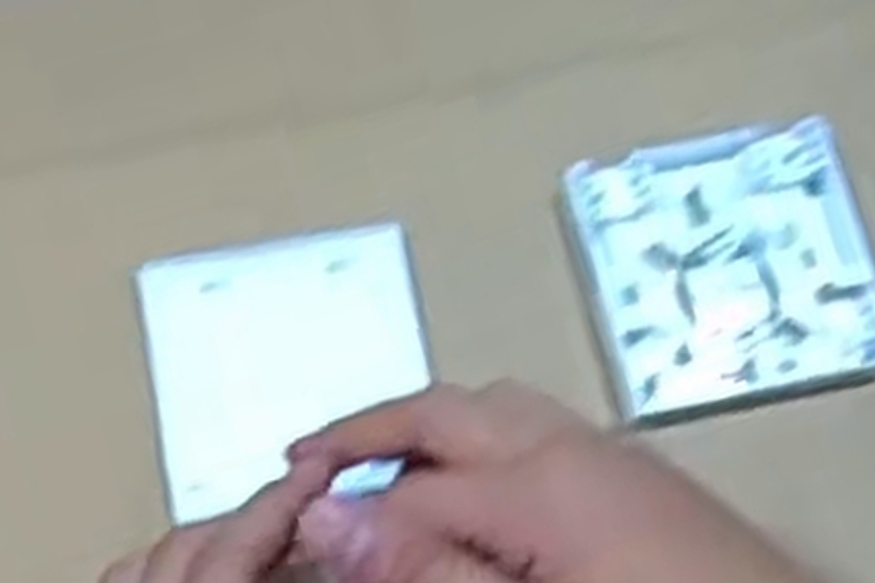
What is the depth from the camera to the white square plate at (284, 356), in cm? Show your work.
Edges: (151, 396), (428, 348)
Real size across the line of sight ≈ 9.0 cm
Size in pixels = √((428 - 151)² + (396 - 348)²) = 281 px
Focal length ≈ 1620 px
Distance = focal length · real size / size in pixels = 1620 · 9.0 / 281 = 51.9 cm
